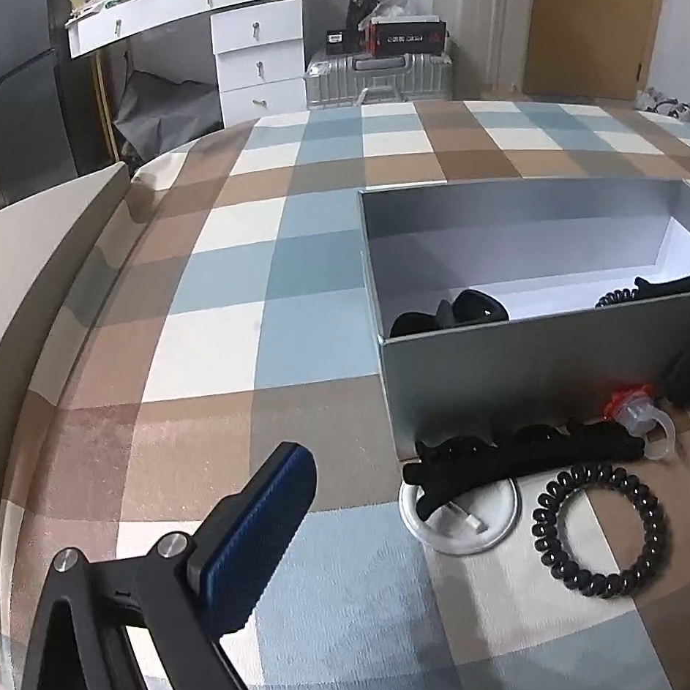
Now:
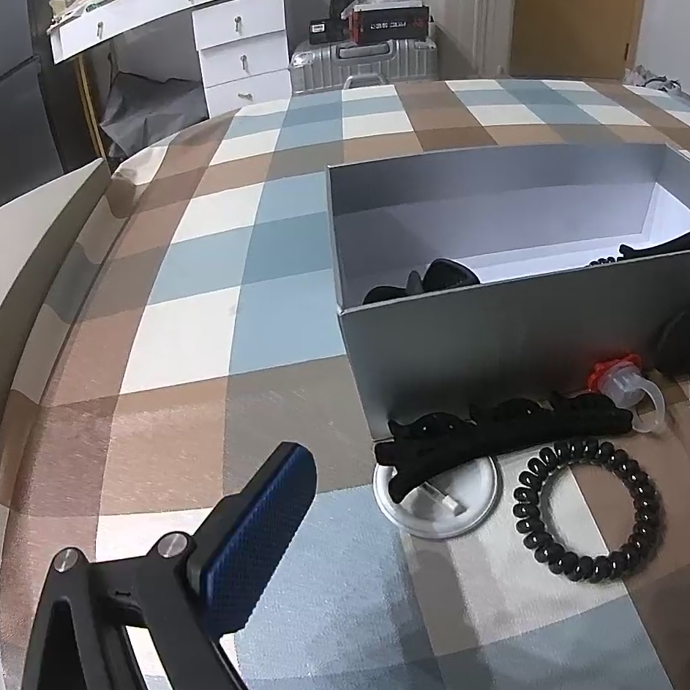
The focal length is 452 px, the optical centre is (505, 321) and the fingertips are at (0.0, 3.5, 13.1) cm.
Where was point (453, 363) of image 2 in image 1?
[479, 390]
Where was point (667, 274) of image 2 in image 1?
[682, 312]
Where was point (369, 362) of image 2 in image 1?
[401, 387]
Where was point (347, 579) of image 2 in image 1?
[371, 591]
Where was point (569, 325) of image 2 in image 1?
[590, 358]
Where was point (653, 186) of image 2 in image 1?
[668, 221]
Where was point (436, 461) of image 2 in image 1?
[460, 481]
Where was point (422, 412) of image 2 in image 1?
[448, 435]
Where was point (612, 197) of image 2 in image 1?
[628, 229]
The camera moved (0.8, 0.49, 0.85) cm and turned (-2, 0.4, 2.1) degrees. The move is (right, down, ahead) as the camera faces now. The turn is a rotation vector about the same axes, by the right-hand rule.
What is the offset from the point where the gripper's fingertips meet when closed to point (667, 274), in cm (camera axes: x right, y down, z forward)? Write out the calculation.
Match in image 1: (682, 312)
Lens distortion: small
With the camera's turn undone = (682, 312) rotated by (2, -0.4, -2.1) degrees = (678, 290)
Parallax in y = 290 - 274 = 16 px
Pixels from centre = 290 - 321 = -31 px
Depth = (focal length · move down - pixels from centre · move ahead) / parallax = (452 · 0.49 - (-31) · 0.85) / 16 = (221.48 - (-26.35)) / 16 = 247.83 / 16 = 15.5 cm
Right of the camera ≈ 5.8 cm
Down from the camera ≈ -1.7 cm
From the fingertips = (right, down, depth) - fingertips = (5.8, -1.7, 15.5) - (0.0, 3.5, 13.1) = (5.8, -5.2, 2.4) cm
If I closed now, would that point be between the fingertips? no
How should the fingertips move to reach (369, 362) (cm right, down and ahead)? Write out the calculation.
Match in image 1: (401, 387)
Lens distortion: too large to triangulate
Depth by eye ≈ 13.2 cm
Right of the camera = (x - centre x) · depth / focal length = (369 - 505) · 13.2 / 452 = -4.0 cm
Down from the camera = (y - centre y) · depth / focal length = (362 - 321) · 13.2 / 452 = 1.2 cm
From the fingertips = (right, down, depth) - fingertips = (-4.0, 1.2, 13.2) - (0.0, 3.5, 13.1) = (-4.0, -2.3, 0.1) cm
If I closed now, would that point be between the fingertips? no
